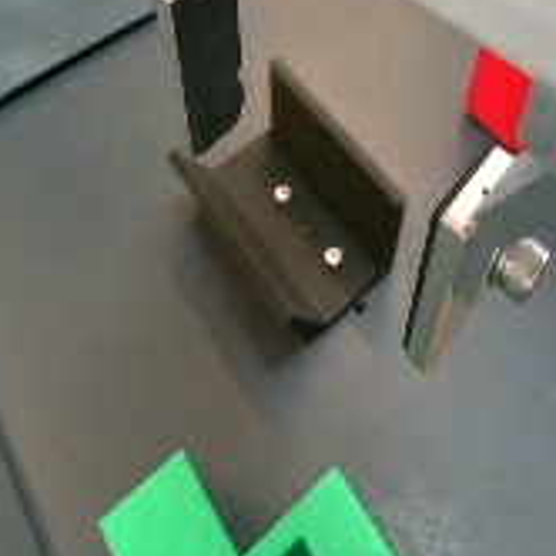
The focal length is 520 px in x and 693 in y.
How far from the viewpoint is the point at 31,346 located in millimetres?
310

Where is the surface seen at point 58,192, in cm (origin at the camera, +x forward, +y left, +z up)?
(36.6, 15.2, 4.4)

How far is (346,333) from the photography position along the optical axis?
310mm

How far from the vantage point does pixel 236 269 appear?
33.3cm

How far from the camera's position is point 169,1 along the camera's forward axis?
0.15 meters

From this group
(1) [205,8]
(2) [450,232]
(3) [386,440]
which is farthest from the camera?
(3) [386,440]

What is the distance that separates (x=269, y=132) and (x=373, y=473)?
0.648ft

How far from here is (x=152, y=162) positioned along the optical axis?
37.7cm

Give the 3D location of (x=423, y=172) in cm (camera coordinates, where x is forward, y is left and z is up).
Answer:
(36.8, -10.2, 5.5)

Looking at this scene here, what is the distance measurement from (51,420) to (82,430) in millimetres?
19

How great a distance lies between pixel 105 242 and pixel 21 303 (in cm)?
5.8

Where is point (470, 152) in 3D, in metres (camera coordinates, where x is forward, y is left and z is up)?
(0.375, -0.137, 0.067)

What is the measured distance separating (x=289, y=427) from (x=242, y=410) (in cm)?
2.7

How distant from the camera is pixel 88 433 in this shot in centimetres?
28.5

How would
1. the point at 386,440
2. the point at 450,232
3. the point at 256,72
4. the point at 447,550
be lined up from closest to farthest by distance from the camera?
the point at 450,232 → the point at 447,550 → the point at 386,440 → the point at 256,72

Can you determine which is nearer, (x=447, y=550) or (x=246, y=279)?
(x=447, y=550)

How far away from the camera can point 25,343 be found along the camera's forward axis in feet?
1.02

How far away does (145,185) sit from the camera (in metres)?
0.37

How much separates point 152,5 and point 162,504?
332 mm

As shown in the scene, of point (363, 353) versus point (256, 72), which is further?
point (256, 72)

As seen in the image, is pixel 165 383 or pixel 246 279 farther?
pixel 246 279

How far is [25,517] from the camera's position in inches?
9.98

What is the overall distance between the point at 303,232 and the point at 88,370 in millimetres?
145
